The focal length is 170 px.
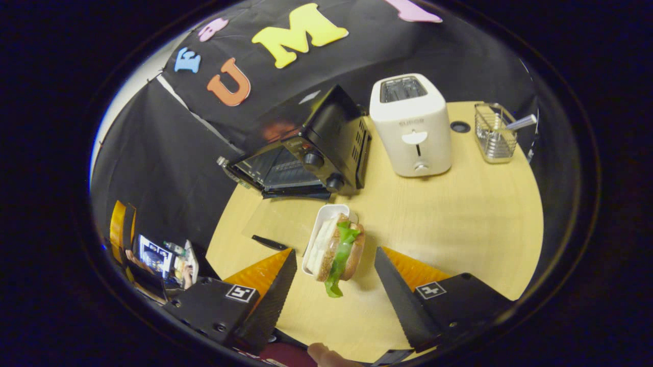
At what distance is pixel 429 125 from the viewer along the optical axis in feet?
0.633

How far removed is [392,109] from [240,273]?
0.287 meters

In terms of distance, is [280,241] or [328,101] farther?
[280,241]

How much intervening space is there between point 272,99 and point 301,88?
170mm

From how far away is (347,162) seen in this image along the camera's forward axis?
12.22 inches

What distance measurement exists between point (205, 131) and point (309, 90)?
972 millimetres

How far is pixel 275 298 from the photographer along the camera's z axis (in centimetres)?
7.7

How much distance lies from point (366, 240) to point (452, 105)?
0.580 m

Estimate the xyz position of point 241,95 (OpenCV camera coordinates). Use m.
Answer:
(-0.457, -0.548, 0.648)

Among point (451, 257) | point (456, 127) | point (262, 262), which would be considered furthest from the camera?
point (456, 127)

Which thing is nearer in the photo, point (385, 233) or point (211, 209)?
point (385, 233)

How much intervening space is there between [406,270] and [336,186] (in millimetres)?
232

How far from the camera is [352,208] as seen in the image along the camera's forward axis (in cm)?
34.1

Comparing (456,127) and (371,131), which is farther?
(371,131)

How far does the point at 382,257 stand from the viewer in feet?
0.407

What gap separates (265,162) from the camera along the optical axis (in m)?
0.527

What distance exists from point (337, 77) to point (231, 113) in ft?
2.286

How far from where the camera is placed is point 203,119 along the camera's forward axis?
87.6cm

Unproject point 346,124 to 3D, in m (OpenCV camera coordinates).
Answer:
(0.039, -0.152, 0.325)

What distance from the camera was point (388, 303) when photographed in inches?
7.09

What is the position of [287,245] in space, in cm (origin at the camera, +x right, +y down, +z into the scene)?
(-10.0, 16.2, 37.1)

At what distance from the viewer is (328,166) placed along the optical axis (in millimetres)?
284

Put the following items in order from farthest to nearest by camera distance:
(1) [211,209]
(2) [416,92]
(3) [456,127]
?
(1) [211,209]
(3) [456,127]
(2) [416,92]
